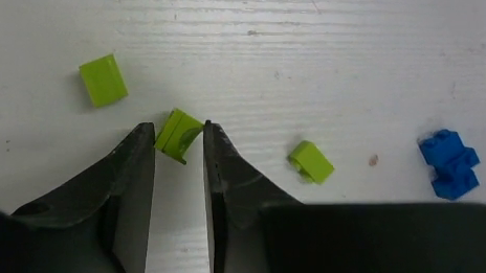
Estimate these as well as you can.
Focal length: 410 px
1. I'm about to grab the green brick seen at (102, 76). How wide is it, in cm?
1.2 centimetres
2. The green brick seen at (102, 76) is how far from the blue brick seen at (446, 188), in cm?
15.7 centimetres
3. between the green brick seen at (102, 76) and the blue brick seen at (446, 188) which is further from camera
the blue brick
